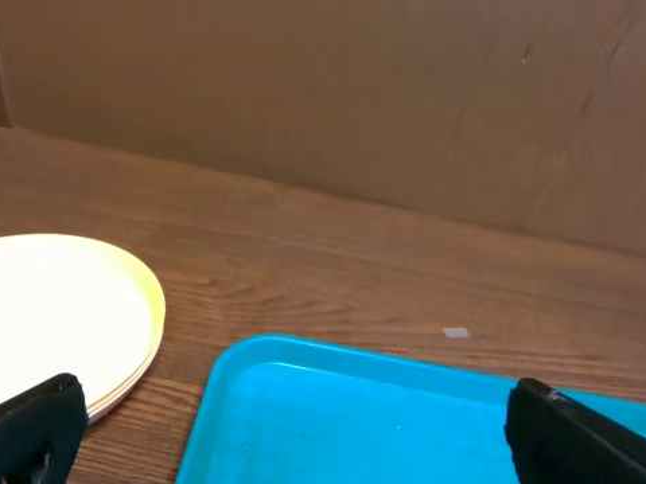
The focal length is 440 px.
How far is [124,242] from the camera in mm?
412

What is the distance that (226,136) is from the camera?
60.2cm

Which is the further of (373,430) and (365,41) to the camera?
(365,41)

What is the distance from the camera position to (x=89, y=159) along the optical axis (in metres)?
0.552

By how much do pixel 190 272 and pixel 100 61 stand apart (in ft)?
1.197

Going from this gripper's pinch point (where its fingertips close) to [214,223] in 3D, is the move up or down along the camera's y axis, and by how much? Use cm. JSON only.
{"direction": "up", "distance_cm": 5.4}

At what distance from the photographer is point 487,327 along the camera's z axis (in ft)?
1.407

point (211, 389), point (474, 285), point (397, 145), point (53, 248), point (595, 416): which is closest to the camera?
point (595, 416)

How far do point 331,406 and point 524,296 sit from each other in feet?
0.968

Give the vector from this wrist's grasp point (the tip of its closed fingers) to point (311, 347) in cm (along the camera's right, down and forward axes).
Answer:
(-0.2, 4.4, 22.8)

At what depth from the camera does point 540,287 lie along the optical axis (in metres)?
0.520

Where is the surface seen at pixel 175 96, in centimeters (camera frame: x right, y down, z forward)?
(-20.0, -19.7, 57.9)

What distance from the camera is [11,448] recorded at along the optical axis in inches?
2.71

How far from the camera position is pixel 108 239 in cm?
41.0

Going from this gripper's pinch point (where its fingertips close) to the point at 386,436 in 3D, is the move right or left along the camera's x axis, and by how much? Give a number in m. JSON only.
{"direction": "right", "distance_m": 0.048}

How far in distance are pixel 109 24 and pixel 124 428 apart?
0.509 metres

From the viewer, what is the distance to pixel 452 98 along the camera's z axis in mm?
554

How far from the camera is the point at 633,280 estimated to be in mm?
593

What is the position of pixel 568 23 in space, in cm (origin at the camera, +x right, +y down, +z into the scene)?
(27.6, -24.7, 50.6)

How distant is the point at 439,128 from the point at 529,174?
0.143 meters

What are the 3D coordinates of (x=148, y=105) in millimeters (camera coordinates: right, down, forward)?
(-242, -189, 591)

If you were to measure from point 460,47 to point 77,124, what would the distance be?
1.757ft

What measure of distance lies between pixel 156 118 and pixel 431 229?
16.05 inches

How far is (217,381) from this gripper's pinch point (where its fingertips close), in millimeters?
206

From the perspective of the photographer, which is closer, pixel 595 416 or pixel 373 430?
pixel 595 416

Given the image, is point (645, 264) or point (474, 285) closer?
point (474, 285)

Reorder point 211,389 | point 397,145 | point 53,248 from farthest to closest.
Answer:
point 397,145 > point 53,248 > point 211,389
